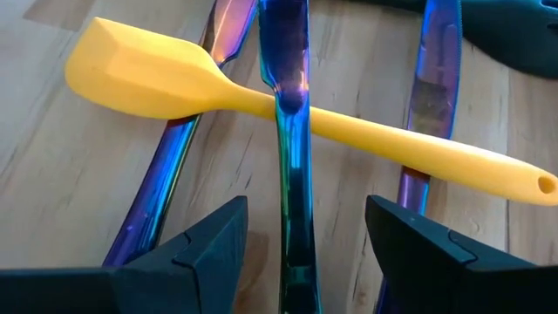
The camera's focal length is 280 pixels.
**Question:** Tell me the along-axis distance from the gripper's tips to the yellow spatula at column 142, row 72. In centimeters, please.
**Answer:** 2.1

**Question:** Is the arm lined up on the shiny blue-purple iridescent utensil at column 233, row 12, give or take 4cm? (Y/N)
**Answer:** N

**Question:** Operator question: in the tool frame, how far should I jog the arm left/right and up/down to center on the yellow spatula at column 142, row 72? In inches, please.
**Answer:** 2.6 to the left and 1.9 up

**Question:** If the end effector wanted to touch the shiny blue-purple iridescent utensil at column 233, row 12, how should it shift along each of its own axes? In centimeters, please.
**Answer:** 3.5 to the left, 7.3 up and 5.4 forward

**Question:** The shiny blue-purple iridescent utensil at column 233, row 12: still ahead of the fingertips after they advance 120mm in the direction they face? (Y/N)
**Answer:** N

